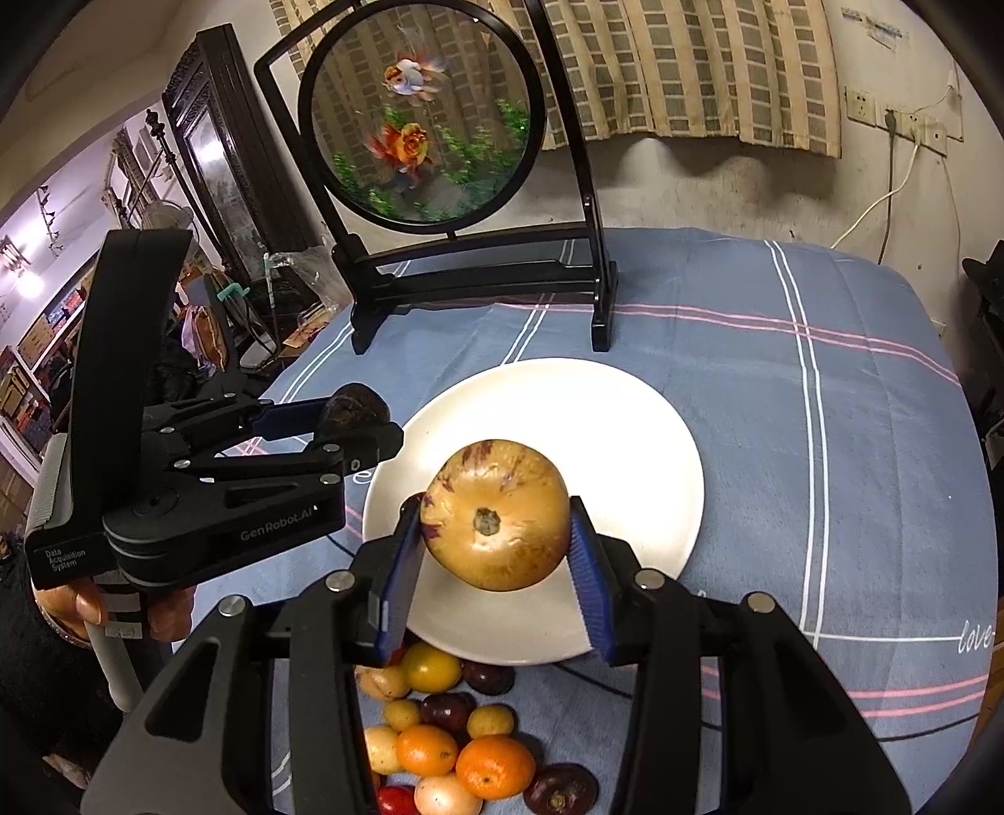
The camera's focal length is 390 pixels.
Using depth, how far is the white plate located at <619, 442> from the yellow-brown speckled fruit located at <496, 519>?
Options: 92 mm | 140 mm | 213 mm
213 mm
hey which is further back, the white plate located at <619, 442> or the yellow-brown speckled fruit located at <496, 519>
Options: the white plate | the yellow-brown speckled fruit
the white plate
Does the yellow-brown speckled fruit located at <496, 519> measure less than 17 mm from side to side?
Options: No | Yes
No
